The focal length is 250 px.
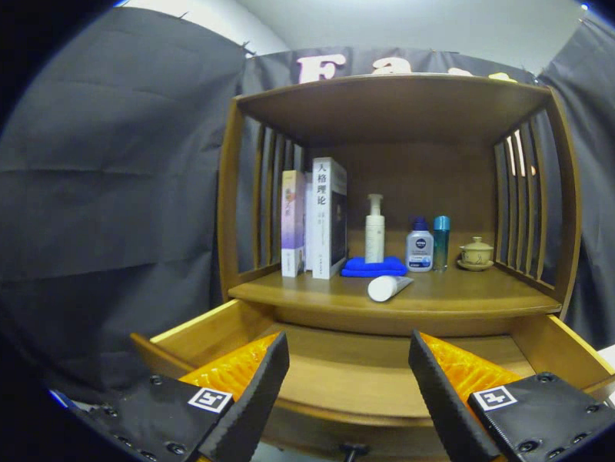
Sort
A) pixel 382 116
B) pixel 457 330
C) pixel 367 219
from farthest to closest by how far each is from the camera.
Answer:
1. pixel 367 219
2. pixel 382 116
3. pixel 457 330

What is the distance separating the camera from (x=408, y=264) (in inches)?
20.22

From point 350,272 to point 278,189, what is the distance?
0.831 ft

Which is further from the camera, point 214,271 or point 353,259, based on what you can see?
point 214,271

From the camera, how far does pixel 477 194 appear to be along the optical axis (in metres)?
0.54

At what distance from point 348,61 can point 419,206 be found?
133.0cm

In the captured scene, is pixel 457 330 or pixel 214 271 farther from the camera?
pixel 214 271

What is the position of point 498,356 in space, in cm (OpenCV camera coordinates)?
(29.5, 23.5, 26.7)

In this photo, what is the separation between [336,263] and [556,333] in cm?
44.1

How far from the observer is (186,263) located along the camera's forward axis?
890 mm

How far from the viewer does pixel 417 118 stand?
1.464 feet

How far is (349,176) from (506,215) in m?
0.43

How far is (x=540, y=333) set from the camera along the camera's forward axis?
0.22 metres

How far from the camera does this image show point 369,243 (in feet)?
1.79

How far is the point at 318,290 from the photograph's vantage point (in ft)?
1.33

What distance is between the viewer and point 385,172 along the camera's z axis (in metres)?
0.63

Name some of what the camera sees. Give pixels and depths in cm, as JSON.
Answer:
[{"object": "folded blue cloth", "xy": [373, 266], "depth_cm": 48.8}, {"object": "small lidded ceramic pot", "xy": [476, 253], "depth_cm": 46.7}, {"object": "wooden drawer", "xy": [216, 329], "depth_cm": 33.9}, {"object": "teal bottle", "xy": [441, 241], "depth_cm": 49.3}, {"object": "upright white pump bottle", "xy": [375, 229], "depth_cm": 53.7}]

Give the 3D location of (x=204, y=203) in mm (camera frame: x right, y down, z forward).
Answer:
(-422, -127, 965)
